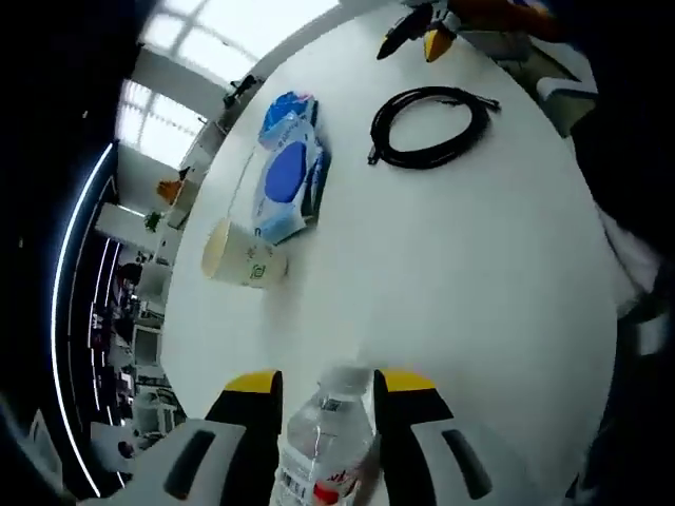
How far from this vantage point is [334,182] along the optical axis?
0.25 meters

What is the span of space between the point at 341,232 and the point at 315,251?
36 mm

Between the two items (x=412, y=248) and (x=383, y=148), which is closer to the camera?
(x=412, y=248)

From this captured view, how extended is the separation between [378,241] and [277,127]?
0.30 m

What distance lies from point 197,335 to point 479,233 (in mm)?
531

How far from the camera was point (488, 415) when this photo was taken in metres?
0.09

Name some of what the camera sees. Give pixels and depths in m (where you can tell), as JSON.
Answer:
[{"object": "clear water bottle", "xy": [326, 442]}, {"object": "wipes pack", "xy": [288, 181], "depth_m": 0.287}, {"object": "paper cup", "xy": [239, 256], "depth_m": 0.204}]

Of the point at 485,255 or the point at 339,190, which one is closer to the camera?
the point at 485,255

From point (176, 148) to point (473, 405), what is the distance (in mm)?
4800

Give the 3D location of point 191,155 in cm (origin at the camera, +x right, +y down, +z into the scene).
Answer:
(-249.9, -196.9, 297.8)

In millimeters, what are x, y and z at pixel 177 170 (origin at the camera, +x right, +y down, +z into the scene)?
(-3265, -2039, 3513)

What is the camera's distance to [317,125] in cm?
33.1

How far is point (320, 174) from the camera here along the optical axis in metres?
0.27

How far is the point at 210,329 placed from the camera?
0.37m

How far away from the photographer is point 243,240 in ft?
0.68

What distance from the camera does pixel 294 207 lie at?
24.8cm

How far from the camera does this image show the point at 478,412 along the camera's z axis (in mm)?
100

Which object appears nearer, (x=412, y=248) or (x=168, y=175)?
(x=412, y=248)
